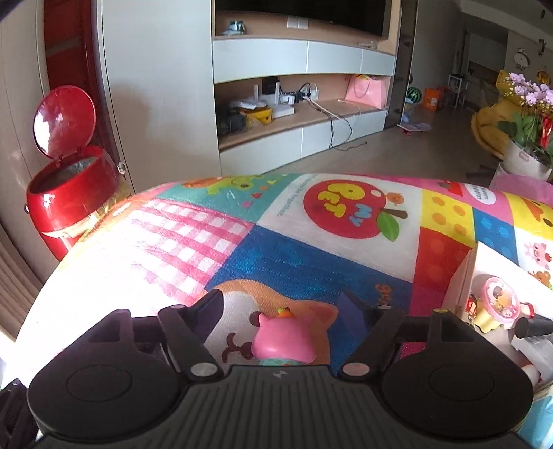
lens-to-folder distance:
Not in the image.
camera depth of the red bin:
14.9 in.
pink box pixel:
(484, 297)
